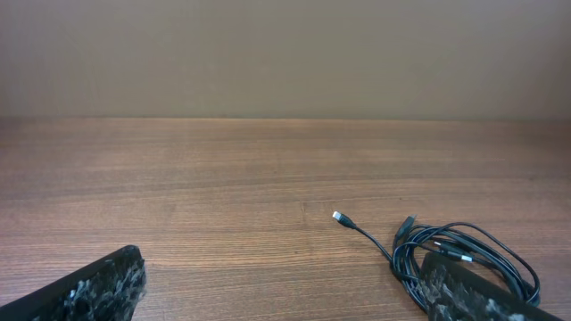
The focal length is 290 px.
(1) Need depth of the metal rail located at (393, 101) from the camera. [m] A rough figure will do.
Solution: This image doesn't seem to have a metal rail in it.
(2) how far away is the point at (56, 44) from the camera in this shot
[m] A rough figure will do.
Solution: ~0.51 meters
(3) At what distance from the camera does the plain wall located at (285, 53) appear (m)? A rough figure will do.
Solution: ~0.56 meters
(4) How far would I have to move to get from the point at (417, 300) to the point at (174, 217) in a straight line (m)? A rough figure will do.
Solution: ~0.28 meters
